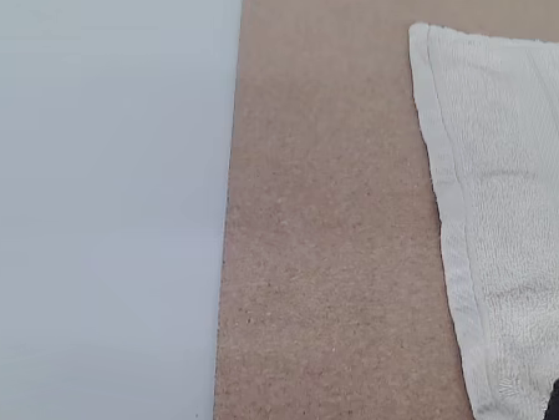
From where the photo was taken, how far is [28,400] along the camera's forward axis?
29.8 cm

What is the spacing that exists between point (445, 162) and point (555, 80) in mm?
111

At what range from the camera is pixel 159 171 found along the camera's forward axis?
0.370 metres

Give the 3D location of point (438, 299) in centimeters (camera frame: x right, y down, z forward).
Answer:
(7.7, 4.2, 32.1)

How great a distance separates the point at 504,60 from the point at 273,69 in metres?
0.149

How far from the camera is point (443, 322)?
314 mm

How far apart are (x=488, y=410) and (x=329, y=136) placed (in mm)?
172

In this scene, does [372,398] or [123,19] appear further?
[123,19]

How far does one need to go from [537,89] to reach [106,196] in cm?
26.6

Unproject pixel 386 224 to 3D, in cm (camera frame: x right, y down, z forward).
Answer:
(5.4, 0.7, 34.5)

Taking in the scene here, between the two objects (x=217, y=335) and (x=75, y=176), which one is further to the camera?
(x=75, y=176)

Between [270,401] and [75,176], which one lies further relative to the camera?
[75,176]

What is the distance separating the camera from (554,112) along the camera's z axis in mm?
386

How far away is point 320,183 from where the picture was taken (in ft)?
1.183

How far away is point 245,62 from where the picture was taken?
0.414 metres

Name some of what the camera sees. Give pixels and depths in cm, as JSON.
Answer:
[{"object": "towel", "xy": [519, 226], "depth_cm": 34.1}]

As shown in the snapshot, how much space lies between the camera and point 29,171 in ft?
1.230

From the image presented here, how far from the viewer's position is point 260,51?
41.9 cm
